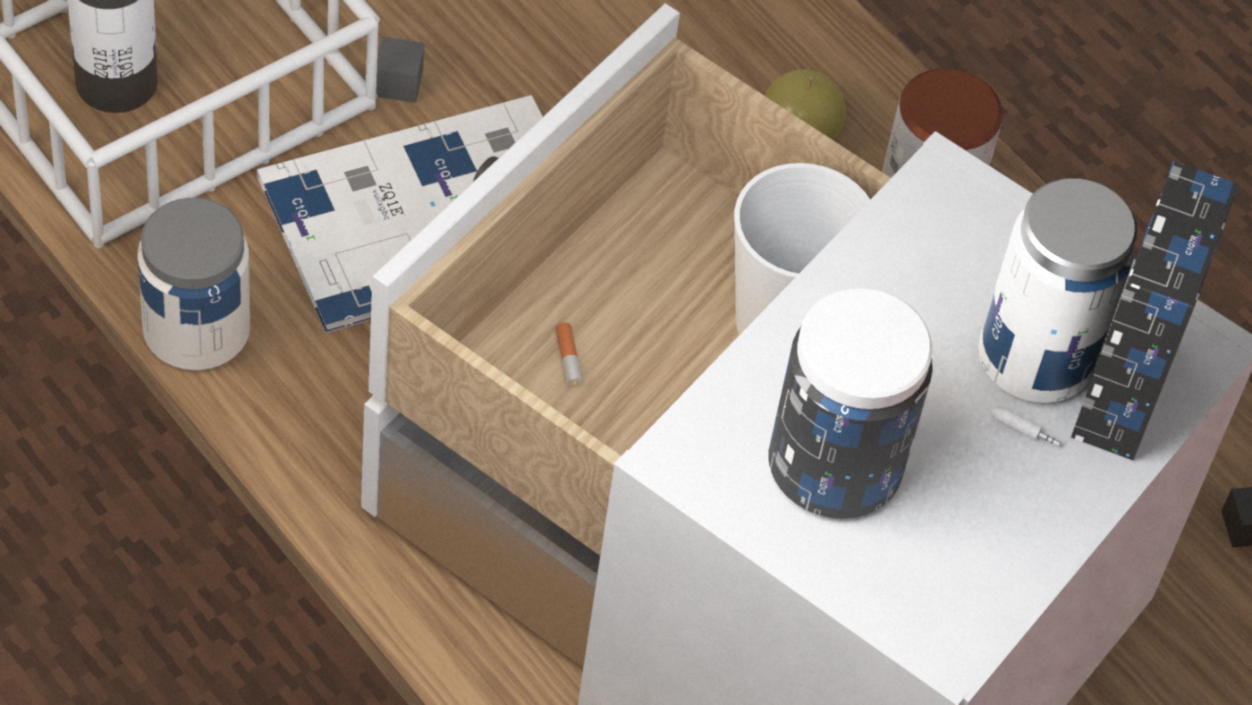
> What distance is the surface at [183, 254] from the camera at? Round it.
approx. 213 centimetres
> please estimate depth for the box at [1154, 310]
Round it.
approx. 176 centimetres
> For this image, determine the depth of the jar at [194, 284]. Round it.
approx. 212 centimetres
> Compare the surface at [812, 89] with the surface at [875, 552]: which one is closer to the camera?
the surface at [875, 552]
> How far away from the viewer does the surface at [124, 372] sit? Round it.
approx. 302 centimetres
